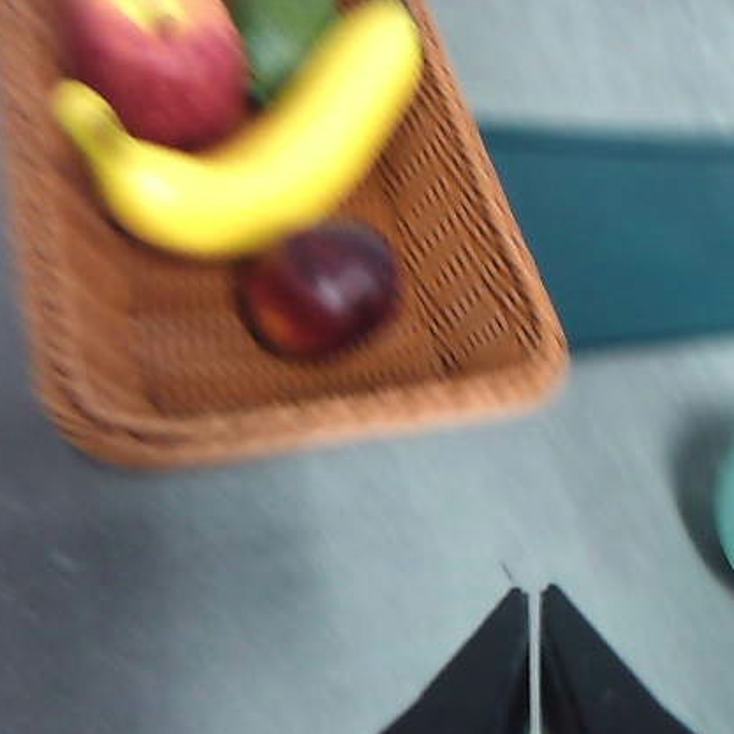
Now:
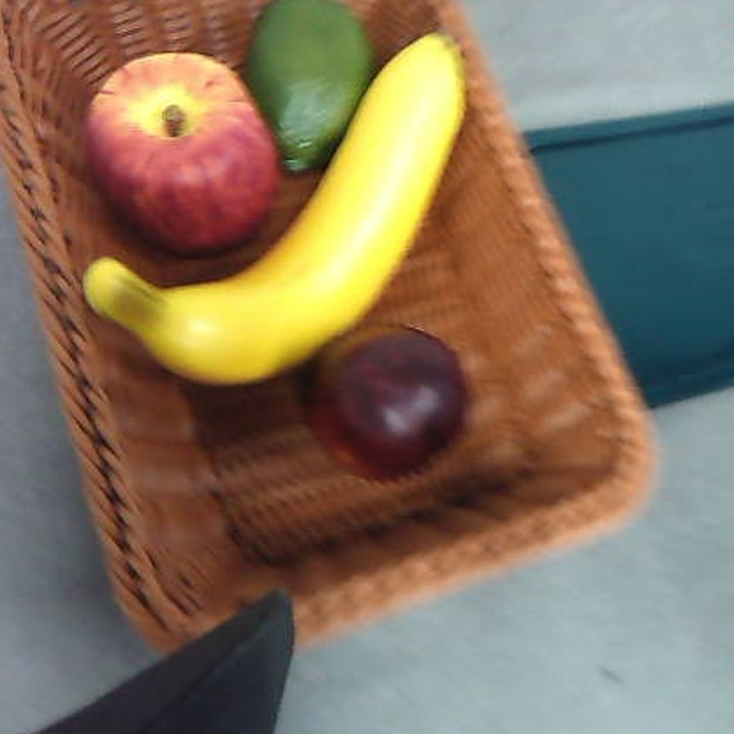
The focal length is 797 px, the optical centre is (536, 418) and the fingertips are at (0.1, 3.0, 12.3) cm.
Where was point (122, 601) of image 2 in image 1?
[45, 393]
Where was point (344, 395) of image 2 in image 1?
[283, 261]
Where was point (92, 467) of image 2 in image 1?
[34, 272]
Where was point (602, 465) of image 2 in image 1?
[517, 355]
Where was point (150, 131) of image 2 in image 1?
[134, 19]
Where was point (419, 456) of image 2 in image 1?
[346, 336]
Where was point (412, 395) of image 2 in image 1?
[348, 273]
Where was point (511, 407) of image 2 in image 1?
[434, 320]
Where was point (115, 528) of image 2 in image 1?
[48, 330]
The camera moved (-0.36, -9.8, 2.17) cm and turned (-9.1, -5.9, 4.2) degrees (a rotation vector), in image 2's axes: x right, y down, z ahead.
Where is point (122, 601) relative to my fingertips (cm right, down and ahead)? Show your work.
Same point in image 1: (45, 393)
Lens distortion: small
Without the rotation = (45, 393) rotated by (9.1, 5.9, -4.2) degrees = (141, 302)
Disparity in y = 302 - 601 = -299 px
Pixels from centre = 302 - 418 = -116 px
Depth = (focal length × move down - pixels from centre × move ahead) / disparity = (797 × (-9.8) - (-116) × 2.17) / (-299) = (-7810.6 - (-251.72)) / (-299) = -7558.88 / (-299) = 25.3 cm
Right of the camera = (x - centre x) × depth / focal length = (122 - 536) × 25.3 / 797 = -13.1 cm
Down from the camera = (y - centre y) × depth / focal length = (601 - 418) × 25.3 / 797 = 5.8 cm
From the fingertips = (right, down, depth) - fingertips = (-13.1, 5.8, 25.3) - (0.1, 3.0, 12.3) = (-13.2, 2.8, 13.0) cm
If I closed now, would that point be between the fingertips? no
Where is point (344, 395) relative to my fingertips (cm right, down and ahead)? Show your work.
Same point in image 1: (283, 261)
Lens distortion: small
Without the rotation = (283, 261) rotated by (9.1, 5.9, -4.2) degrees = (347, 147)
Disparity in y = 147 - 395 = -248 px
Pixels from centre = 147 - 418 = -271 px
Depth = (focal length × move down - pixels from centre × move ahead) / disparity = (797 × (-9.8) - (-271) × 2.17) / (-248) = (-7810.6 - (-588.07)) / (-248) = -7222.53 / (-248) = 29.1 cm
Right of the camera = (x - centre x) × depth / focal length = (344 - 536) × 29.1 / 797 = -7.0 cm
Down from the camera = (y - centre y) × depth / focal length = (395 - 418) × 29.1 / 797 = -0.8 cm
From the fingertips = (right, down, depth) - fingertips = (-7.0, -0.8, 29.1) - (0.1, 3.0, 12.3) = (-7.1, -3.8, 16.8) cm
If I closed now, would that point be between the fingertips? no
